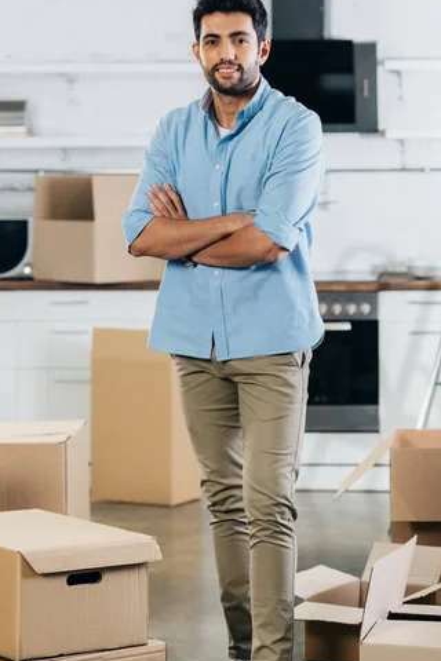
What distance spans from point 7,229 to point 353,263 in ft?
5.64

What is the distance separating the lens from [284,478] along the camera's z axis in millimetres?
4439

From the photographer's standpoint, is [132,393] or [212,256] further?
[132,393]

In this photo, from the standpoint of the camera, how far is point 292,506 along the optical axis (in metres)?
4.50

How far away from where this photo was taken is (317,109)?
389 inches

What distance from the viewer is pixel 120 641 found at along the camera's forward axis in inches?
169

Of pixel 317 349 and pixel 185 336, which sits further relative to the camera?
pixel 317 349

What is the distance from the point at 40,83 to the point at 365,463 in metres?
5.50

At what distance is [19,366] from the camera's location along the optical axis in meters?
9.44

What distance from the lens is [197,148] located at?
4609 mm

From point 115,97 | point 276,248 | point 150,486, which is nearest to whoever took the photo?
point 276,248

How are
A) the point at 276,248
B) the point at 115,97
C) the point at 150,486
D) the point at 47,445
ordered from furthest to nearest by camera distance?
the point at 115,97, the point at 150,486, the point at 47,445, the point at 276,248

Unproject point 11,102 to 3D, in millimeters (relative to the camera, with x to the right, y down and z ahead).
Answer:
(-1018, -1112, 10202)

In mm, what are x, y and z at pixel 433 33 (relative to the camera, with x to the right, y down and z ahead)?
(1034, -1442, 10137)

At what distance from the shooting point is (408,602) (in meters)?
5.09

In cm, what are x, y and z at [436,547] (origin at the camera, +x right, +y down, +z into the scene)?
(56, 56, 536)

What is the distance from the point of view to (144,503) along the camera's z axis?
28.9ft

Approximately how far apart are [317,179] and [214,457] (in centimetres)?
66

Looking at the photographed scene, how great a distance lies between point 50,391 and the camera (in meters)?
9.42

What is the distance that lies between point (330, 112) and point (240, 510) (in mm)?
5448

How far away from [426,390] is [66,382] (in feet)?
5.40

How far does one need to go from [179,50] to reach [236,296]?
5979mm
